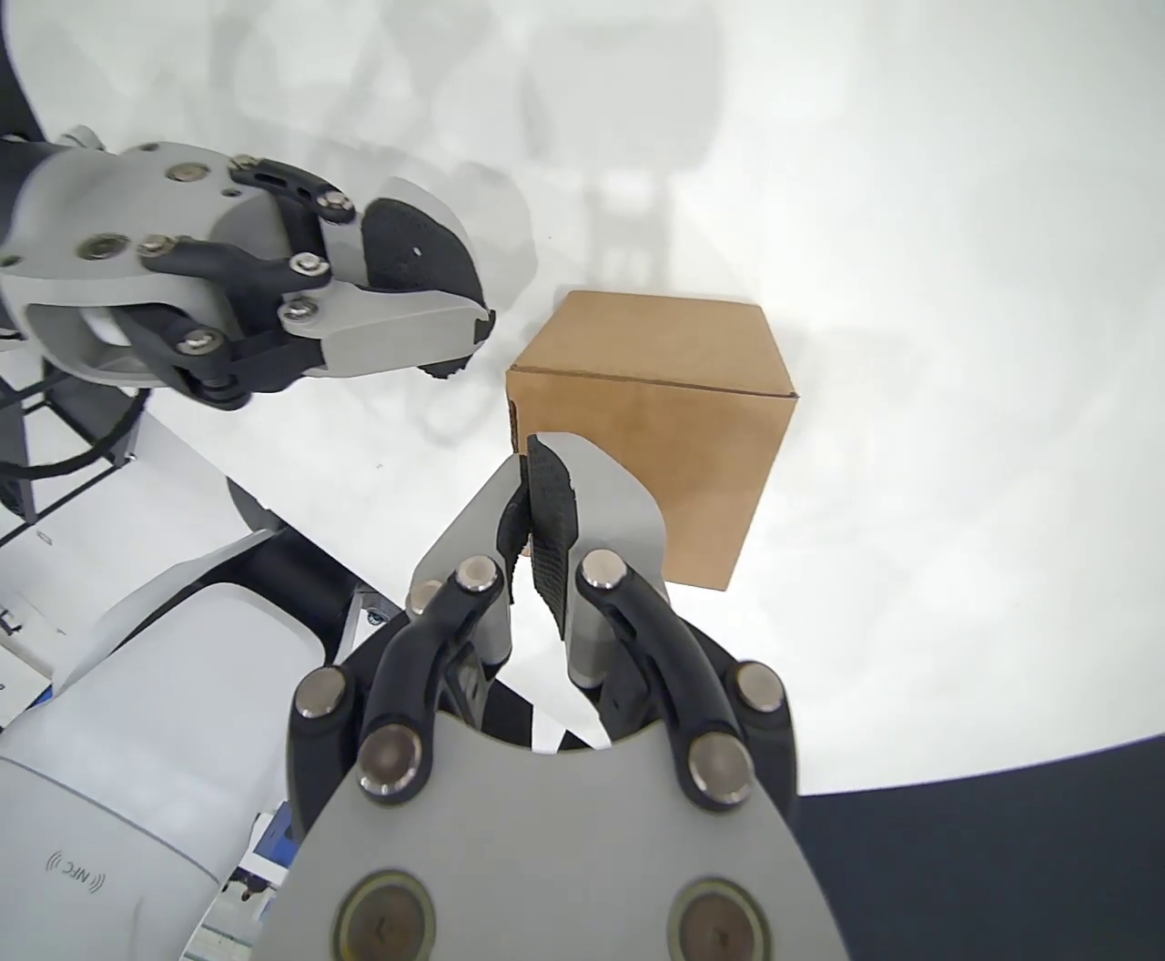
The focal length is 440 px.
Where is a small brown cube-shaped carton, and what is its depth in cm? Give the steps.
Pixel: (681, 389)
Edge pixels: (510, 367), (771, 465)
Apparent size = √((771 - 510)² + (465 - 367)²) = 279 px
Physical size ≈ 8.1 cm
Depth = focal length × physical size / apparent size = 440 × 8.1 / 279 = 12.8 cm
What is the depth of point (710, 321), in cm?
16.2
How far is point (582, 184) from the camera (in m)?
0.171
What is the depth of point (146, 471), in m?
1.528
